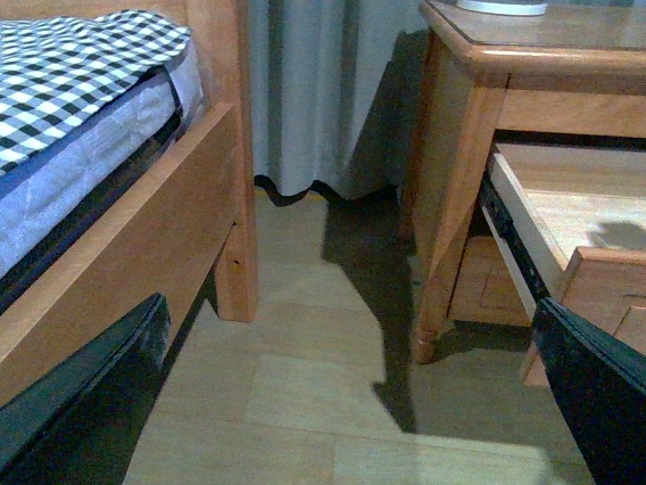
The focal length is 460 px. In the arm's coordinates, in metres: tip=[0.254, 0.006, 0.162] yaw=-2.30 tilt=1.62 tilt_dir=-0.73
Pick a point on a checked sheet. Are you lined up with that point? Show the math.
Checked sheet: pixel (35, 75)
Spot straight below the gripper: below the image
Gap right in the image ~ -0.192 m
Gap up in the image ~ 0.236 m
Image right, in the arm's axes = (cos(yaw), sin(yaw)) = (cos(-2.30), sin(-2.30)) = (-0.666, -0.746)
Image up, in the arm's axes = (-sin(yaw), cos(yaw)) = (0.746, -0.666)
Move = gap right * image right + gap up * image up = -0.192 * (-0.666, -0.746) + 0.236 * (0.746, -0.666) = (0.304, -0.014) m
Target = tip + move = (0.254, 0.006) + (0.304, -0.014) = (0.558, -0.008) m
Length of the move = sqrt(0.304**2 + (-0.014)**2) = 0.304 m
Lined up (within 0.02 m)? 0.304 >= 0.02, so no
